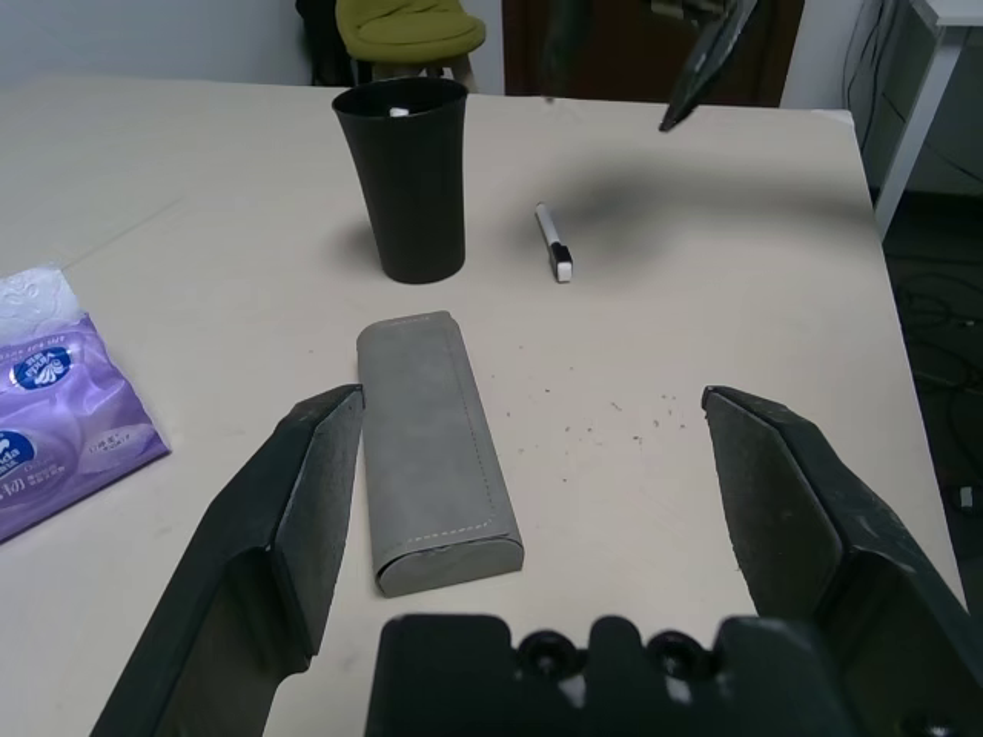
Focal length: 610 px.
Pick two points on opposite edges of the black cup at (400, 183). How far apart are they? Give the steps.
Physical size ≈ 12.9 cm
Endpoints: (400, 79), (400, 281)
Apparent size = 281 - 79 = 202 px
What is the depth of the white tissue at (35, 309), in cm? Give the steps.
Physical size ≈ 2.9 cm
Endpoints: (24, 272), (43, 333)
Apparent size = √((43 - 24)² + (333 - 272)²) = 64 px
Distance = focal length × physical size / apparent size = 610 × 2.9 / 64 = 27.6 cm
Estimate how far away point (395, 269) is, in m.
0.404
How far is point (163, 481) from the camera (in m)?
0.289
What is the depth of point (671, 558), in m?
0.240
